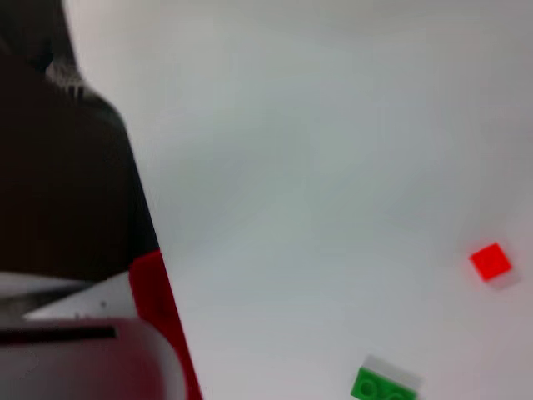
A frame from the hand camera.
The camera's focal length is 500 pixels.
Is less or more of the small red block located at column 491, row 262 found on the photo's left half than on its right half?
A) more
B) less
B
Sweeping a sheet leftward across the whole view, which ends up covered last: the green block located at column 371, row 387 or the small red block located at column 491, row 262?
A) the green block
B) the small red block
A
